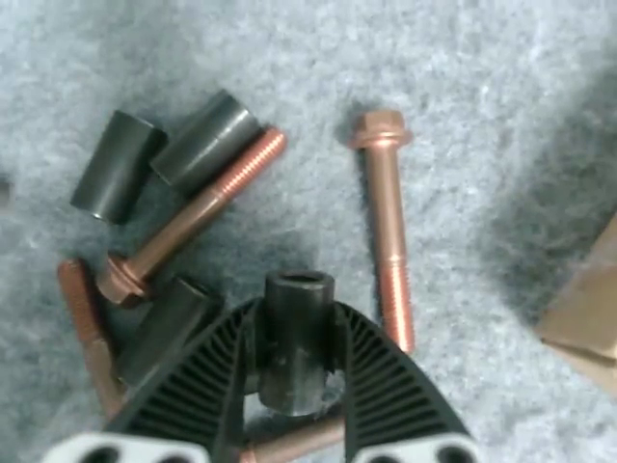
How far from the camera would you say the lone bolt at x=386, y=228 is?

13.2 centimetres

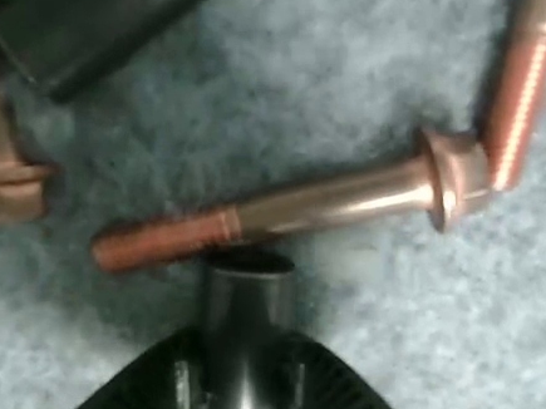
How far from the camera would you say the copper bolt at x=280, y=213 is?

11.9 centimetres

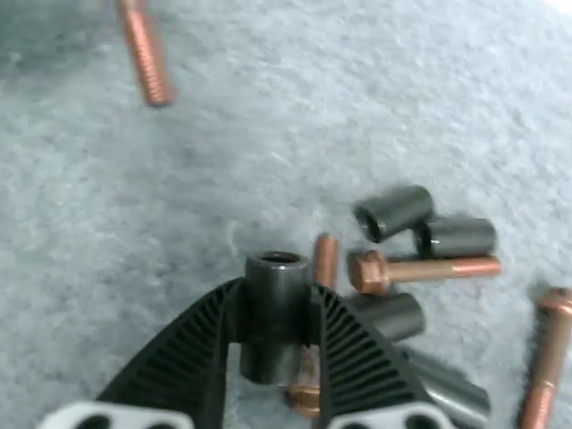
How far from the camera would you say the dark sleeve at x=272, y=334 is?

11.4 centimetres

